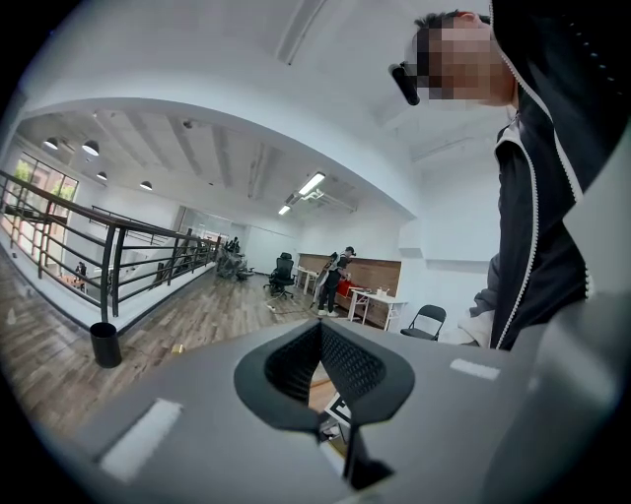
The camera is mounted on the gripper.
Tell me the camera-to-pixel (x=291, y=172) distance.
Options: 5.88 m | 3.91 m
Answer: 3.91 m
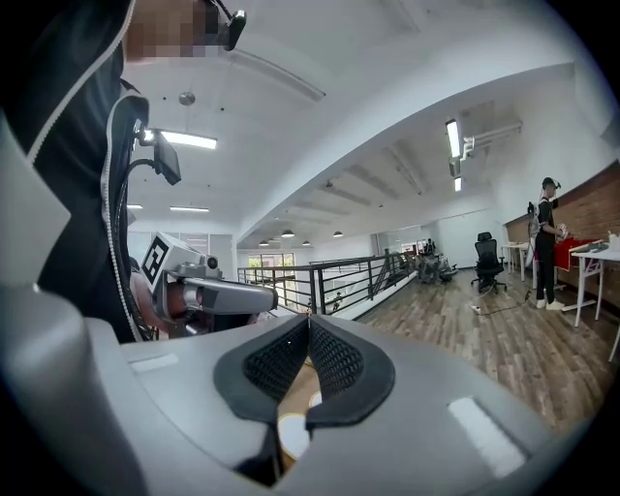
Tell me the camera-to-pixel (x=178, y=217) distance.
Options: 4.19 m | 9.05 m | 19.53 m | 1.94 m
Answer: 4.19 m
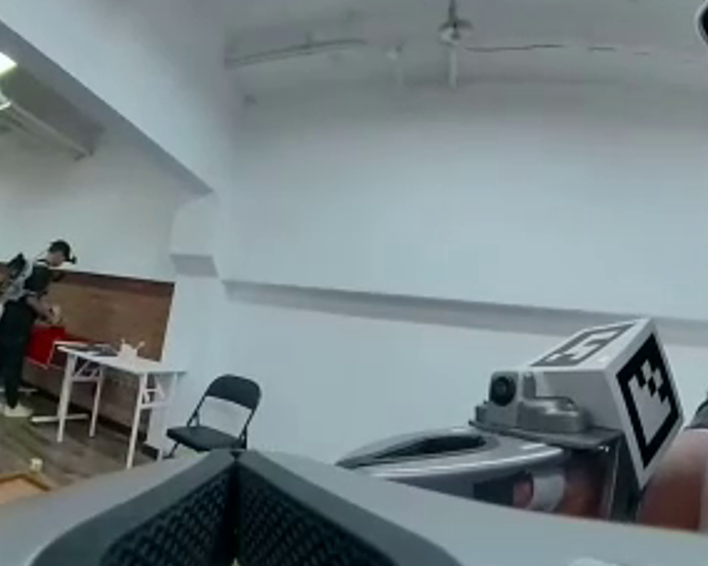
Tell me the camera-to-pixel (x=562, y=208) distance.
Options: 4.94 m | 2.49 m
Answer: 2.49 m
